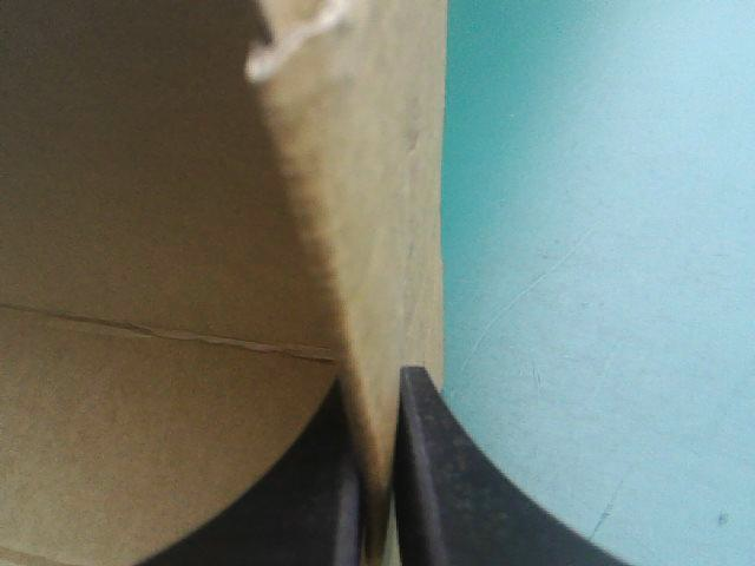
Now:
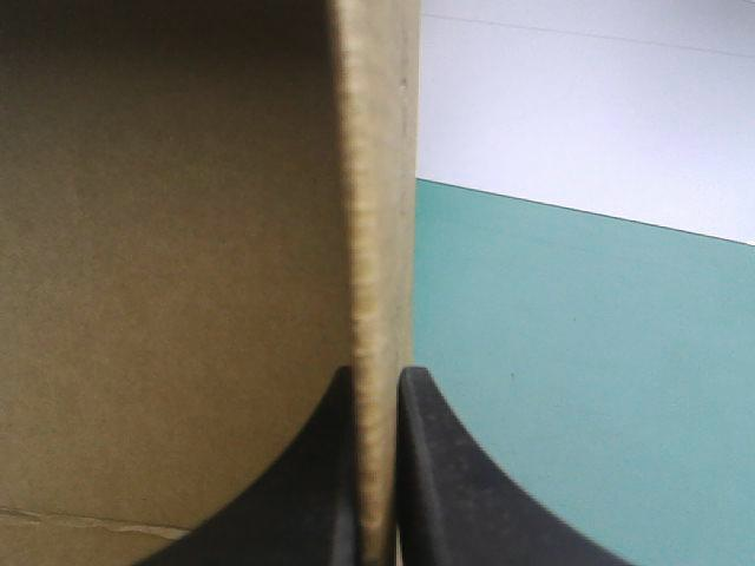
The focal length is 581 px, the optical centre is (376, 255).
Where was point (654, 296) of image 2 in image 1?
out of view
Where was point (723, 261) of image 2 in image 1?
out of view
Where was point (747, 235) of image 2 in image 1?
out of view
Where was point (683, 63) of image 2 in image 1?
out of view
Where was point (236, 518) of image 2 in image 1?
on the gripper
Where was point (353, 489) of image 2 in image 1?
on the gripper
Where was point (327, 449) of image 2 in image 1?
on the gripper
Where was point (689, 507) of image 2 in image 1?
out of view
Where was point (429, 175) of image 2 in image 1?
out of view
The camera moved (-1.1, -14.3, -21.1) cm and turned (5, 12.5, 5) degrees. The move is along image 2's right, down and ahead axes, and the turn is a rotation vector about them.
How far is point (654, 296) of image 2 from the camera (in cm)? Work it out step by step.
Match in image 1: out of view, so can't triangulate
Depth ≈ 55.8 cm
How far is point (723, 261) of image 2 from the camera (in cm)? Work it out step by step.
Match in image 1: out of view, so can't triangulate
Depth ≈ 57.6 cm
